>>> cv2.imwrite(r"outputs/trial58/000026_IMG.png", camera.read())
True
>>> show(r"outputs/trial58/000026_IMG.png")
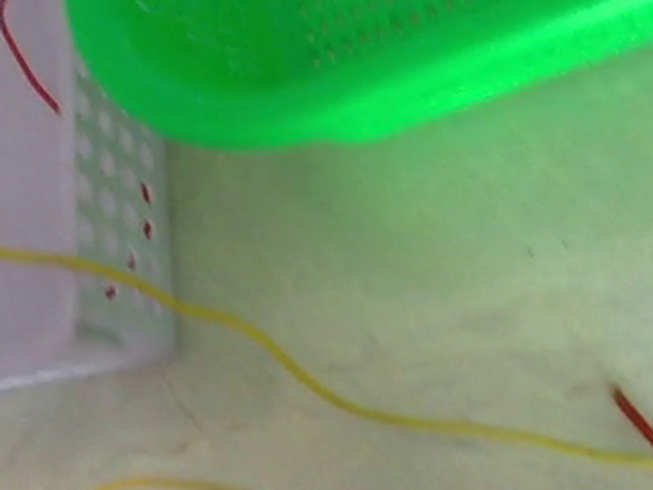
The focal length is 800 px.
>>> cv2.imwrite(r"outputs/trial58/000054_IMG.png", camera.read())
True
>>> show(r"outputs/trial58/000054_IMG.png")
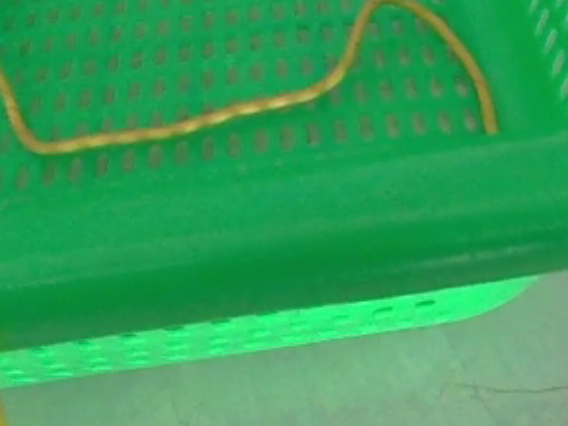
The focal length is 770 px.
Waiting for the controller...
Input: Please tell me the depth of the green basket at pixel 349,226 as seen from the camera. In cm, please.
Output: Depth: 7.2 cm.
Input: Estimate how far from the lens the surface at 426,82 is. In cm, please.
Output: It's roughly 19.4 cm from the lens.
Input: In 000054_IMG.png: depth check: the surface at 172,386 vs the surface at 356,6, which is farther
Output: The surface at 356,6 is the farther one.
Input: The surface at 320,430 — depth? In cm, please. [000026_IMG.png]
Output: The surface at 320,430 sits about 27.4 cm away.
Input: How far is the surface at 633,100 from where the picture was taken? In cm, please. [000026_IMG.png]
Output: Close to 27.3 cm.
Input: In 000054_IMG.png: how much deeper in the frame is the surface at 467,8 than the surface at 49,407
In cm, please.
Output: 3.3 cm behind.
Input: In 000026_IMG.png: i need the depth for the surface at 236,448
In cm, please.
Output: That's 28.1 cm.
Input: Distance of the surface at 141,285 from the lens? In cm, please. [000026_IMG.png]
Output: It's roughly 27.2 cm from the lens.
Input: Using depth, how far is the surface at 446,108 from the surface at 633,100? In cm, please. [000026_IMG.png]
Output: ~6.1 cm
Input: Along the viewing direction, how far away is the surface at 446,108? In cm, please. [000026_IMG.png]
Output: The depth is 27.9 cm.
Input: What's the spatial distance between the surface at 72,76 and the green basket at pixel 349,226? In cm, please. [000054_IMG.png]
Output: approx 16.3 cm
